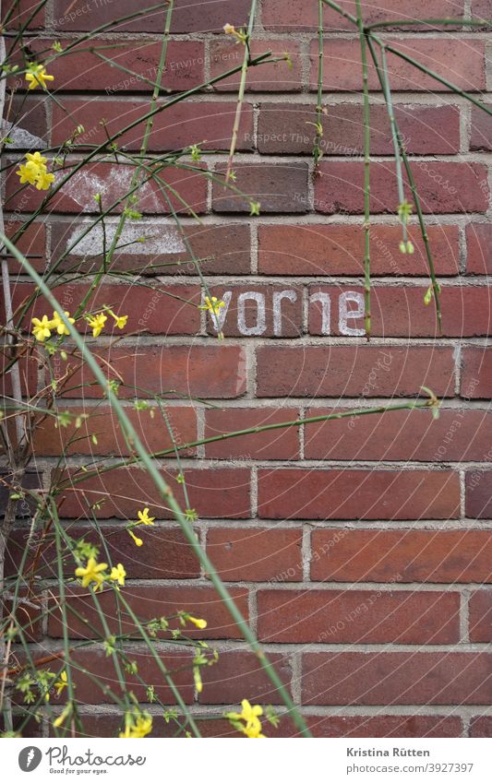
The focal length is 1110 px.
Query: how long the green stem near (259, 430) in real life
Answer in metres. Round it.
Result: around 0.42 metres
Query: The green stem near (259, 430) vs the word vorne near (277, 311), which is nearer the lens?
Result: The green stem is closer.
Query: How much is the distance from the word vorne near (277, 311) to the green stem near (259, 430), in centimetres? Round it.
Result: Roughly 24 centimetres in a straight line.
